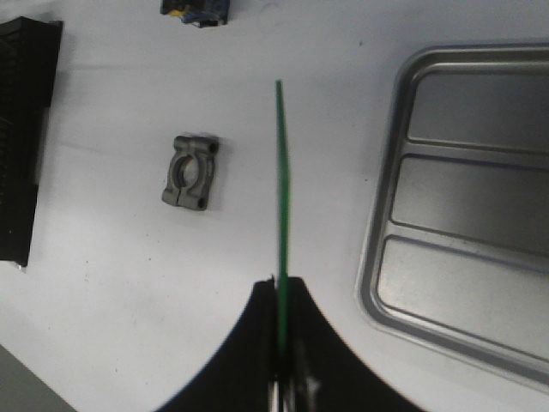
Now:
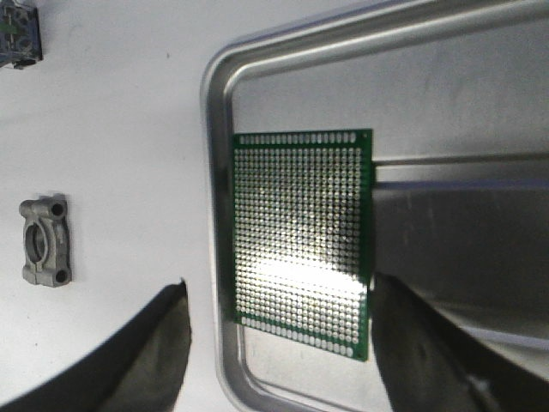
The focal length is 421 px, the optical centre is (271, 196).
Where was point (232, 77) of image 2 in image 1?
[424, 70]
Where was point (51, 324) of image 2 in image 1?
[172, 243]
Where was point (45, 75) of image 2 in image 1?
[226, 37]
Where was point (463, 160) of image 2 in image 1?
out of view
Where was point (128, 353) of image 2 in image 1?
on the gripper
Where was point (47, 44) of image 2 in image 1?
[235, 12]
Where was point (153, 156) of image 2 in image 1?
[322, 119]
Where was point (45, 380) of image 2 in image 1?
[150, 290]
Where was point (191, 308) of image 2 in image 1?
[329, 244]
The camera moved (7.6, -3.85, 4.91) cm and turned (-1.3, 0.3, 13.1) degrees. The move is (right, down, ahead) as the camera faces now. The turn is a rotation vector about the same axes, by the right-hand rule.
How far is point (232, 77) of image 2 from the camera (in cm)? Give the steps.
Match in image 1: (424, 70)
Lens distortion: small
With the camera's turn undone = (424, 70) rotated by (1.3, -0.3, -13.1) degrees = (389, 28)
Disparity in x = 389 - 232 = 157 px
Pixels from centre = 389 - 271 = 118 px
Depth = (focal length * move right - pixels from centre * move ahead) / disparity = (421 * 7.6 - 118 * 4.91) / 157 = (3199.6 - 579.38) / 157 = 2620.22 / 157 = 16.7 cm
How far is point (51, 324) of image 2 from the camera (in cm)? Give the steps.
Match in image 1: (172, 243)
Lens distortion: small
With the camera's turn undone = (172, 243) rotated by (1.3, -0.3, -13.1) degrees = (182, 255)
Disparity in x = 182 - 51 = 131 px
Pixels from centre = 182 - 271 = -89 px
Depth = (focal length * move right - pixels from centre * move ahead) / disparity = (421 * 7.6 - (-89) * 4.91) / 131 = (3199.6 - (-436.99)) / 131 = 3636.59 / 131 = 27.8 cm
